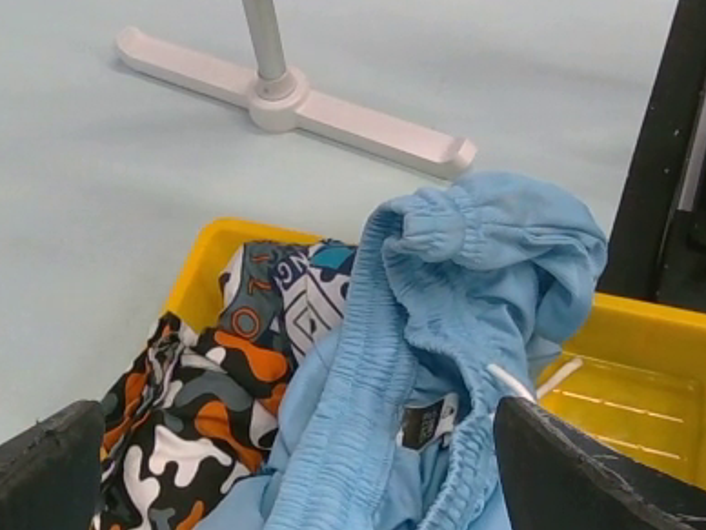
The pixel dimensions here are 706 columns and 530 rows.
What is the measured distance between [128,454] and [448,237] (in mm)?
226

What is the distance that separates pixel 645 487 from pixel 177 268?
0.513m

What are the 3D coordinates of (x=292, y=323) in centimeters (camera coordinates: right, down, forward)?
(-3.9, 3.7, 44.4)

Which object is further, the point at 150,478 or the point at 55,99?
the point at 55,99

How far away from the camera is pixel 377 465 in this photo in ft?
1.143

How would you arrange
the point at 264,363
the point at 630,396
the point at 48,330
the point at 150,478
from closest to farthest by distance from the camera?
1. the point at 150,478
2. the point at 264,363
3. the point at 630,396
4. the point at 48,330

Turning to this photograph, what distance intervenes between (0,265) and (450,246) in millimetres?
423

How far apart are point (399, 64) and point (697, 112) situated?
0.258 m

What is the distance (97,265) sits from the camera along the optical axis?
1.912 feet

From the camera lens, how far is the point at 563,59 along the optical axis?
0.670 meters

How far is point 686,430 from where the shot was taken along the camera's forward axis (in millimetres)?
463

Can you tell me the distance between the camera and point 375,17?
722mm

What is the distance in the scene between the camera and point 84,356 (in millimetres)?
535

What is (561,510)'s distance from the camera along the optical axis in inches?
4.32

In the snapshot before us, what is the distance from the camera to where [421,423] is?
382mm

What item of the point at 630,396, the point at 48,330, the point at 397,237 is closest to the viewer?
the point at 397,237

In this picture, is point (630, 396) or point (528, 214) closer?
point (528, 214)

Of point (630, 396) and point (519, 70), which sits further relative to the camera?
point (519, 70)

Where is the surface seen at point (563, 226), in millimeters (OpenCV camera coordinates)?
(109, -19, 381)

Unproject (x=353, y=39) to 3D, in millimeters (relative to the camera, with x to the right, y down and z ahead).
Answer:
(0, -216, 708)

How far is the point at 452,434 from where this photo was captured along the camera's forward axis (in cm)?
32.9

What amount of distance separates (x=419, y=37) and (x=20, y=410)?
1.600 ft

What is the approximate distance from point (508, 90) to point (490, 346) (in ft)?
1.094
